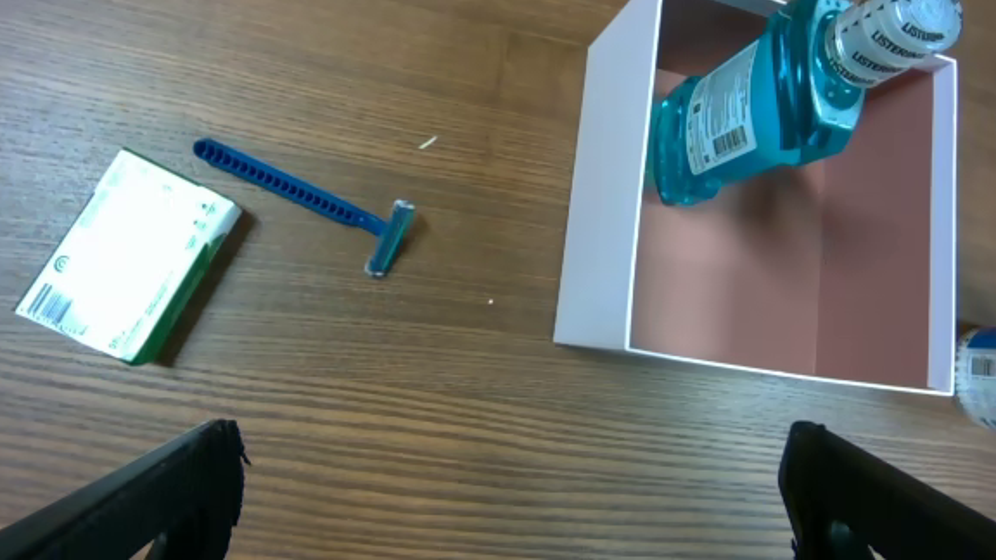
Q1. The box located at <111, 289> right or left of gripper?
A1. left

Q2. Looking at this image, is the gripper to the left of the teal bottle? Write 1 for yes and 0 for no.
A2. 1

Q3. Toward the box located at <111, 289>, does the teal bottle need to move up or down in the image?
A3. down

Q4. Does the gripper undershoot the teal bottle with its fingertips when it advances 400 millimeters in its pointing direction? Write 1 for yes and 0 for no.
A4. 0

